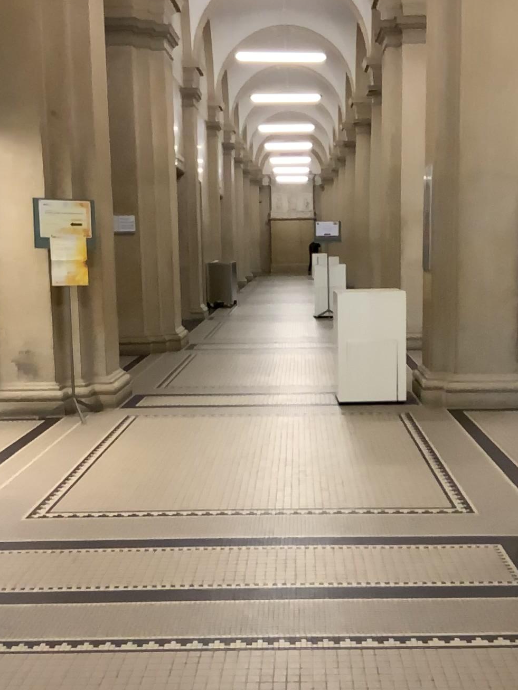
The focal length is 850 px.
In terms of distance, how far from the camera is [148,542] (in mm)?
4109

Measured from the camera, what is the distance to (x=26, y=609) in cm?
339

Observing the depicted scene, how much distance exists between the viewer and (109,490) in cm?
492

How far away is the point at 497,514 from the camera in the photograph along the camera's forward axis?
4394mm

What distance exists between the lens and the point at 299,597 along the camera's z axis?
345 cm

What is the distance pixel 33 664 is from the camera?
116 inches

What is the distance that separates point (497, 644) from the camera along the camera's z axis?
2980 millimetres

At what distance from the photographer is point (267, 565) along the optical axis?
12.4 feet

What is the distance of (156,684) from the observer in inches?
110

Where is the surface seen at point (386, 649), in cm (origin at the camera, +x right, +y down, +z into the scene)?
(45, 109, 299)
